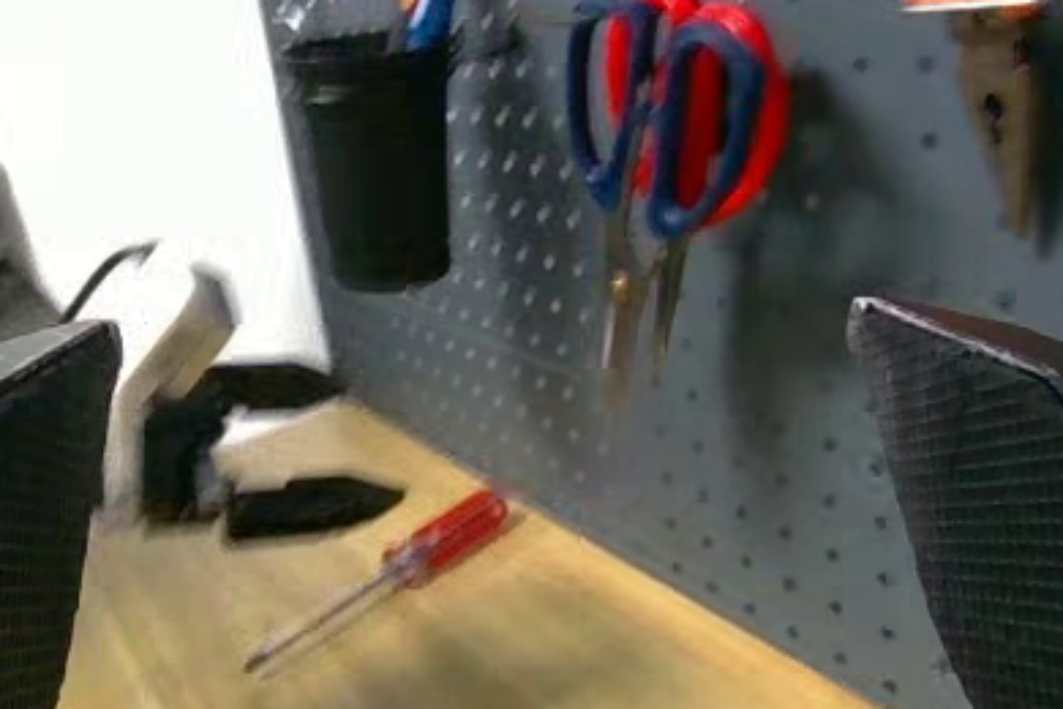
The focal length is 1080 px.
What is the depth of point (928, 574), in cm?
9.3
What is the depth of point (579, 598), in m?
0.545
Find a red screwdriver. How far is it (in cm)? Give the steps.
Pixel: (475, 519)
Opposite edges: (243, 668), (507, 504)
Apparent size = sqrt((507 - 243)^2 + (668 - 504)^2) = 311 px
Actual size: about 17.3 cm
Distance from the camera = focal length * actual size / apparent size = 1080 * 17.3 / 311 = 60.1 cm
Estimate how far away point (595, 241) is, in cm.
50.2
